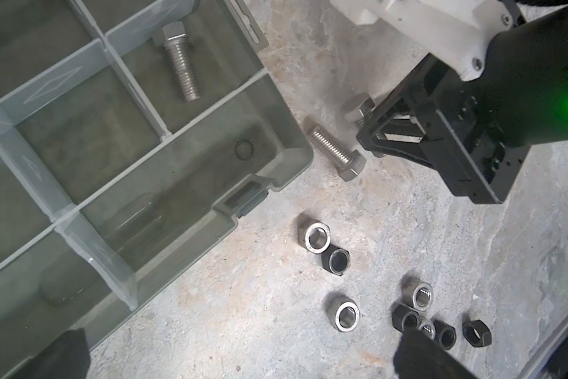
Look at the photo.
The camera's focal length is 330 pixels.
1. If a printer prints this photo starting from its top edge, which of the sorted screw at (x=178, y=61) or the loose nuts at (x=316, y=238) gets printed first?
The sorted screw
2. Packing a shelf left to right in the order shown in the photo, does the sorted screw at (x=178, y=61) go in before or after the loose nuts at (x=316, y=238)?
Before
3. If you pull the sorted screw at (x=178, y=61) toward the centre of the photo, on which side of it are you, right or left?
Right
